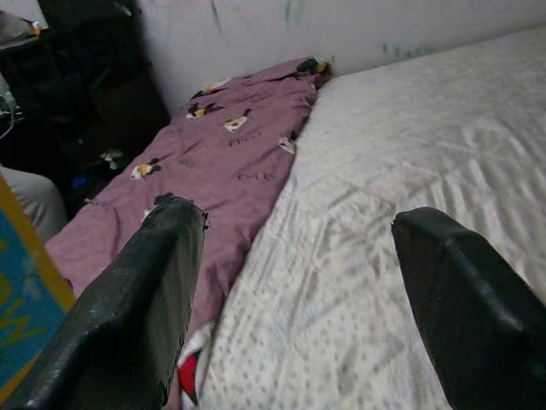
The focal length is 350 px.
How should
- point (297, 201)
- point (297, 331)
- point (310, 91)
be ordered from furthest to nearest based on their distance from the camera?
point (310, 91), point (297, 201), point (297, 331)

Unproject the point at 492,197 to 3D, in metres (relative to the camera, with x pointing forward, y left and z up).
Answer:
(0.522, -0.329, 0.005)

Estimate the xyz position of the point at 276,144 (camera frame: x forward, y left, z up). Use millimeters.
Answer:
(868, -3, 141)

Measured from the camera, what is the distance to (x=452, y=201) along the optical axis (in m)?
0.542

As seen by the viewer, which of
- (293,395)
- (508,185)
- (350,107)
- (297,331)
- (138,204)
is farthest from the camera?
(350,107)

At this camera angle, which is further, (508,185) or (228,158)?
(228,158)

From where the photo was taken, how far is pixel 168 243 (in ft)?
0.235

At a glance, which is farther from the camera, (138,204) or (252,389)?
(138,204)

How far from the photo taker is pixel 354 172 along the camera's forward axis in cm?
70.6

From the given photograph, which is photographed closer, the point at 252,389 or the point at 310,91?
the point at 252,389

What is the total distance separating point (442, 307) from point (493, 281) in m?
0.016

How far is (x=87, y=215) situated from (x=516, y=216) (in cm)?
95.5

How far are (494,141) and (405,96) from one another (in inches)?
13.51

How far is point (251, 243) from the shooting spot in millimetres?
612

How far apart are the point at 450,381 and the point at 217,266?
48.8 centimetres

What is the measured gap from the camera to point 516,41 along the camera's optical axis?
1.005m

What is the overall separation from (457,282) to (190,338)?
445 mm

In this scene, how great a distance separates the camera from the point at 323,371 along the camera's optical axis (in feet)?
1.265

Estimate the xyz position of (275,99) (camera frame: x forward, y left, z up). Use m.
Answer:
(1.159, -0.001, 0.340)

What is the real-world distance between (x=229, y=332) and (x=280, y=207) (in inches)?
11.03

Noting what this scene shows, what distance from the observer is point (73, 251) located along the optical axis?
2.569 ft

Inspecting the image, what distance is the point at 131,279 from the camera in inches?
2.39

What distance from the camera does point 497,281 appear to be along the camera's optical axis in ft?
0.208
